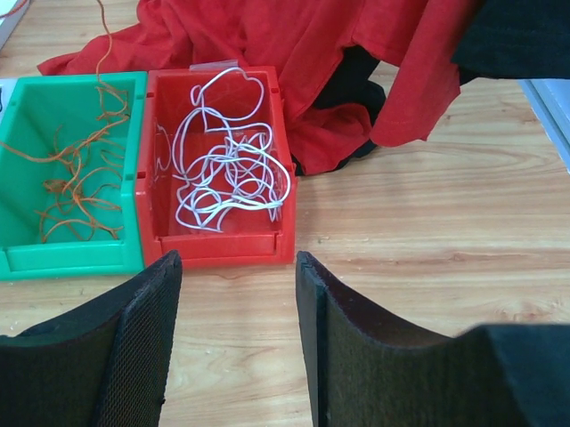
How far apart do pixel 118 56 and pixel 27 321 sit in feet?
0.954

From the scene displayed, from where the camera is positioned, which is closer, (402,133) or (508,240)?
(402,133)

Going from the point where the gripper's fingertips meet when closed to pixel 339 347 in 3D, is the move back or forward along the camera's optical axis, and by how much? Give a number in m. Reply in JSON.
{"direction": "back", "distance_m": 0.074}

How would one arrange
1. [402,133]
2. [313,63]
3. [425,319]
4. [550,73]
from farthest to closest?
[425,319], [313,63], [402,133], [550,73]

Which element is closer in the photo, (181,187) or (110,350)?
(110,350)

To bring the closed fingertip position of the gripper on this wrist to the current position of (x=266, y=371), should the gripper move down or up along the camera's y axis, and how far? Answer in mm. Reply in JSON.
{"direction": "down", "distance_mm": 103}

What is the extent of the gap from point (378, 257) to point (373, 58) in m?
0.168

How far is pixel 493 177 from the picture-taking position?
405 mm

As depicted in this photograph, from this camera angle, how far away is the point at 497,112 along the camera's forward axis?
0.455 metres

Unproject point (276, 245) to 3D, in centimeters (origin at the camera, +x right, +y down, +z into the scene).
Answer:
(-0.7, 2.6, 30.6)

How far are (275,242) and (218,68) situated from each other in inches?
6.85

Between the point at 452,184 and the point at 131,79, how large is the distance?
32.9cm

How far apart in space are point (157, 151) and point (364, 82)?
7.17 inches

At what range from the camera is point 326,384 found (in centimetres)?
8.7

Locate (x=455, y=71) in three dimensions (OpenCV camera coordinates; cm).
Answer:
(10.9, -9.1, 25.4)

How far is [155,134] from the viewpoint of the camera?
314 mm

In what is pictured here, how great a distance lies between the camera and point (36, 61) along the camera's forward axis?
462mm

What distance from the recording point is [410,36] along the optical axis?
25.5cm

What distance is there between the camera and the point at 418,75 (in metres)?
0.240

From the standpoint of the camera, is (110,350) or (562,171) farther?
(562,171)

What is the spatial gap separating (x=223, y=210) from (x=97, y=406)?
289 mm

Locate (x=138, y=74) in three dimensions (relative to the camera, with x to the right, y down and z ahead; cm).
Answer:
(-13.6, -12.9, 34.4)

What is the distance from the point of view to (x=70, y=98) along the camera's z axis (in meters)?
0.347

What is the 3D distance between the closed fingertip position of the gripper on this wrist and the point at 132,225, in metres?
0.169

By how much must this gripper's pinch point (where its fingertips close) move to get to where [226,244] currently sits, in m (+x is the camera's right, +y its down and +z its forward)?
(-0.029, 0.006, 0.153)

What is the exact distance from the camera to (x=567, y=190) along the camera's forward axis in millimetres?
402

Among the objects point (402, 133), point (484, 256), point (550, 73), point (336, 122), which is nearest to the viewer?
point (550, 73)
